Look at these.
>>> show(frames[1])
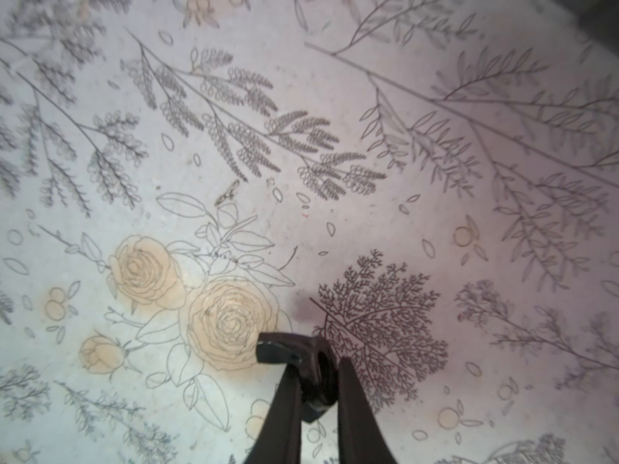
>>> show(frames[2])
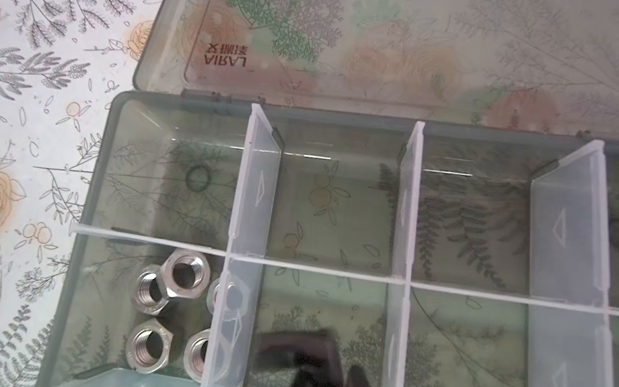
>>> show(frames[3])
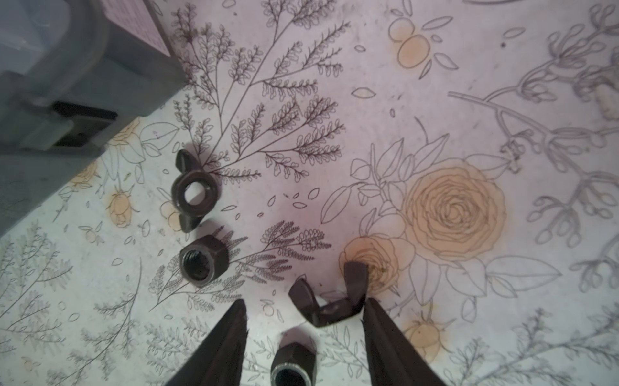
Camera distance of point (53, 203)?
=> 136 millimeters
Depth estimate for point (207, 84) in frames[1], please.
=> 103 millimeters
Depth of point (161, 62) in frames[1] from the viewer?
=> 103 millimeters
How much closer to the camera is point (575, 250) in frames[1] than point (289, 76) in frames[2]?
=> 120 millimeters
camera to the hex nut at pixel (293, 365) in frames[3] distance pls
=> 102 millimeters
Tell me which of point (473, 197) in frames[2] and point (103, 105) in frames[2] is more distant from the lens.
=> point (103, 105) in frames[2]
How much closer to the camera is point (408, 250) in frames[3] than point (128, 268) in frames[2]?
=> 96 millimeters
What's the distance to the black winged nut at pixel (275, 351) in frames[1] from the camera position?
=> 92 millimeters
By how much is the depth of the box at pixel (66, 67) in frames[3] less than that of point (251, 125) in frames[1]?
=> 37 millimeters
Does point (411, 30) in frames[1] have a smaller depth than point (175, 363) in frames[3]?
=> yes
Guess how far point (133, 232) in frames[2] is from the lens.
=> 195 millimeters
